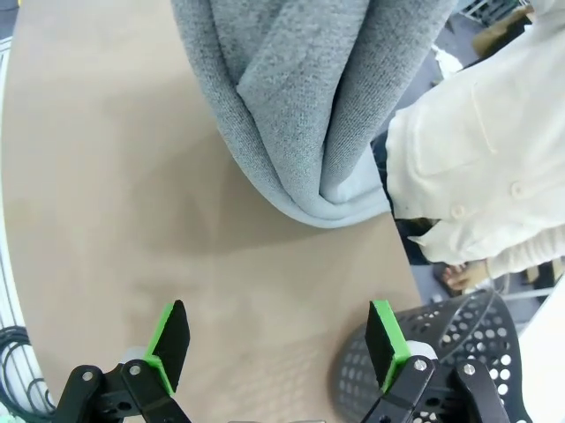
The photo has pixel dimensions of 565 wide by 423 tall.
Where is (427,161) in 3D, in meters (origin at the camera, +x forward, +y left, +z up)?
(0.508, -0.250, 0.103)

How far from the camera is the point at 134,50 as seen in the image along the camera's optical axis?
17.06 inches

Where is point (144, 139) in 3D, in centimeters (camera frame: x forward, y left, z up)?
(41.2, 19.4, 11.5)

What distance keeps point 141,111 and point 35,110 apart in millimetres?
172

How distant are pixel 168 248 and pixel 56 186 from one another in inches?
7.09

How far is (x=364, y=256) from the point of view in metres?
0.506

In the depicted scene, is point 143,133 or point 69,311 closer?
point 69,311

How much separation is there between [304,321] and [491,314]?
265 mm

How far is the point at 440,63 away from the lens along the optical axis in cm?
226.3

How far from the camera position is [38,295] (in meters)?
0.314

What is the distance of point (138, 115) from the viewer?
1.362 feet

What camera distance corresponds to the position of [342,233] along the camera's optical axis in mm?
499

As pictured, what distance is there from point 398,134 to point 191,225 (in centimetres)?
43.2

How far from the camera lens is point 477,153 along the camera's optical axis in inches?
16.58

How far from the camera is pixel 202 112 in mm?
455

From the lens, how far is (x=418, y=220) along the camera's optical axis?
1.858 ft

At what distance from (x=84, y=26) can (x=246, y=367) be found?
0.611 meters

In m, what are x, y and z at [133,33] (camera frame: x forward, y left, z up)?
(0.439, 0.253, 0.322)

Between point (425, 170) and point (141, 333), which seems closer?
point (141, 333)

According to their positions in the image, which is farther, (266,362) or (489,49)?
(489,49)

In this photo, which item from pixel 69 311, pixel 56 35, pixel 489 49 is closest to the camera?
pixel 69 311

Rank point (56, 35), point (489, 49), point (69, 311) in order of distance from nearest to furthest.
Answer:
1. point (69, 311)
2. point (56, 35)
3. point (489, 49)

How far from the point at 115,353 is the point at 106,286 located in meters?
0.086
